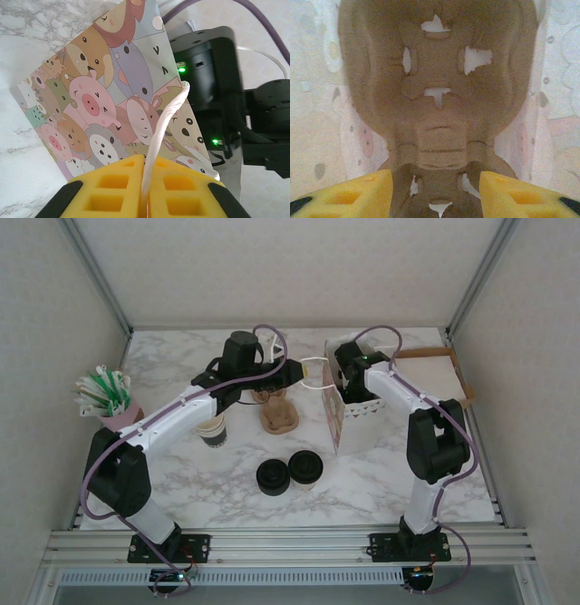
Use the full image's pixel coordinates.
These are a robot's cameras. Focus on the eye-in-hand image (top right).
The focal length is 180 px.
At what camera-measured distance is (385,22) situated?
10.5 centimetres

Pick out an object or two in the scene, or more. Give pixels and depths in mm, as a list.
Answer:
- brown pulp cup carrier [437, 91]: 143 mm

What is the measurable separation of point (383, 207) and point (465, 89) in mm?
94

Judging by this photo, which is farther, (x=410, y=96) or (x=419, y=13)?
(x=410, y=96)

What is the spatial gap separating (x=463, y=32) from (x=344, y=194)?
0.402 ft

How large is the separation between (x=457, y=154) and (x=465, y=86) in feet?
0.173

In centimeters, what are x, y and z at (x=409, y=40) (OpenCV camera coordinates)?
(-1.9, -5.1, 12.9)

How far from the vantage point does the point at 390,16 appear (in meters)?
0.106

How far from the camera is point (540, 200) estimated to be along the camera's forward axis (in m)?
0.065

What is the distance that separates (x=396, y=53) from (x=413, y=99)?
0.118 ft

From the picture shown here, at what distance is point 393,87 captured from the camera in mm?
121

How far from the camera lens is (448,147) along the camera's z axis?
0.368ft

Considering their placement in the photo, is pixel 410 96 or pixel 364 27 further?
pixel 410 96

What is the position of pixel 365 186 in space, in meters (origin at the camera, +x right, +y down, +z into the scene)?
(-0.028, 0.031, 0.072)

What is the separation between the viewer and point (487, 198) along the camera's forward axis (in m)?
0.080

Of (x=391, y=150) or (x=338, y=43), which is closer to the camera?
(x=338, y=43)

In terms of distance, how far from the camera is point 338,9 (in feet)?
0.292

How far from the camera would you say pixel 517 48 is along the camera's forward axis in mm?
99
